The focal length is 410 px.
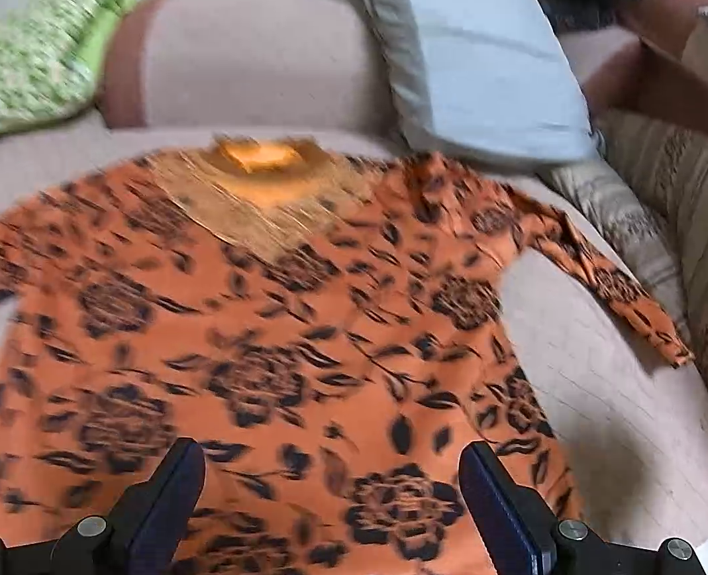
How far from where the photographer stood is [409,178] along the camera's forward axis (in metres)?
0.489

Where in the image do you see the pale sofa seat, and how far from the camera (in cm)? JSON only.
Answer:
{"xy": [620, 416], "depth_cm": 31.8}

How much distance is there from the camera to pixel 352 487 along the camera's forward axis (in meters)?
0.230

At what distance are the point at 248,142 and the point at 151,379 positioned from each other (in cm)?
34.5

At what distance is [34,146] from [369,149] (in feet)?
1.776

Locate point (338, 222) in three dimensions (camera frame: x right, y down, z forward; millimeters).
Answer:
(-16, -69, 427)

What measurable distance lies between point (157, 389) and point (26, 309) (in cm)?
13.8

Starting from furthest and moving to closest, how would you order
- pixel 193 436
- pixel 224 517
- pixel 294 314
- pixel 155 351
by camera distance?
pixel 294 314
pixel 155 351
pixel 193 436
pixel 224 517

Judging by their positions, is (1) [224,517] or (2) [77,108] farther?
(2) [77,108]

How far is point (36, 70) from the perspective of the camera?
0.428 meters

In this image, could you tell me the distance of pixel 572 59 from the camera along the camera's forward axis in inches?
25.68

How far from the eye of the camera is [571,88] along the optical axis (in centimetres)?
59.3

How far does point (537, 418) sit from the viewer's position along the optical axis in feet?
0.911

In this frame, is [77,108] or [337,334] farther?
[77,108]

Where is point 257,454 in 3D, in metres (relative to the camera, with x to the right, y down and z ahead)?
(-0.060, 0.104, 0.236)

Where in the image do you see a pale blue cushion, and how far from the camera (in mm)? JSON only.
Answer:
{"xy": [468, 46], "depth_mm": 518}

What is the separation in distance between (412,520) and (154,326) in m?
0.234

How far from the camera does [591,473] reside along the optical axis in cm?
27.0

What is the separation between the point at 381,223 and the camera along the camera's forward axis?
0.437 meters
